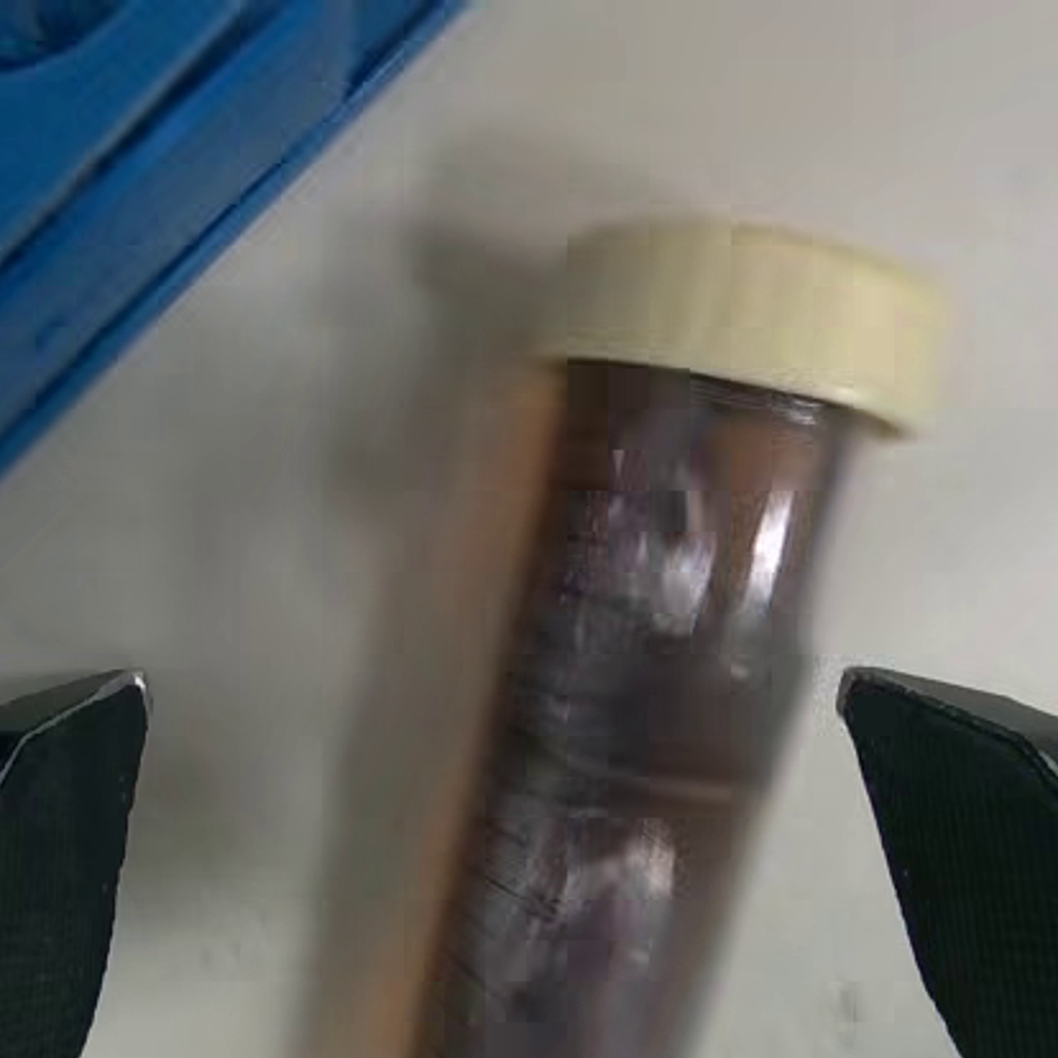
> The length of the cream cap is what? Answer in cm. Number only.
4
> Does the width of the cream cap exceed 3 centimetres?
no
